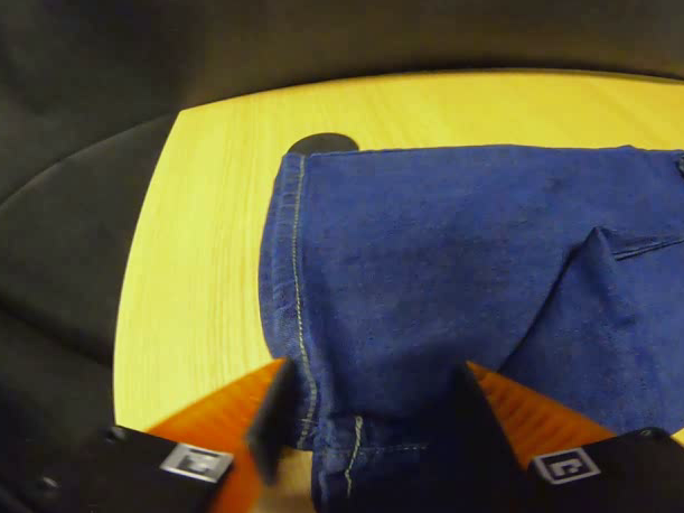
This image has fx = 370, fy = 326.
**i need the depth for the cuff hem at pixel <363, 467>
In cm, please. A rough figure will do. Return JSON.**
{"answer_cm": 12}

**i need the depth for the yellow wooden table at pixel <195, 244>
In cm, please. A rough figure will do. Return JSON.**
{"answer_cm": 22}

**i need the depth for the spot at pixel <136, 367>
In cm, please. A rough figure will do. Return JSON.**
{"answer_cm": 17}

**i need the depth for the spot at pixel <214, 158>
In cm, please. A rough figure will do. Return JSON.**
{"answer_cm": 27}

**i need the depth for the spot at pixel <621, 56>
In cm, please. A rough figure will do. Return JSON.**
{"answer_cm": 30}

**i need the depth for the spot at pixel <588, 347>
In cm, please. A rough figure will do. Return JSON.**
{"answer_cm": 13}

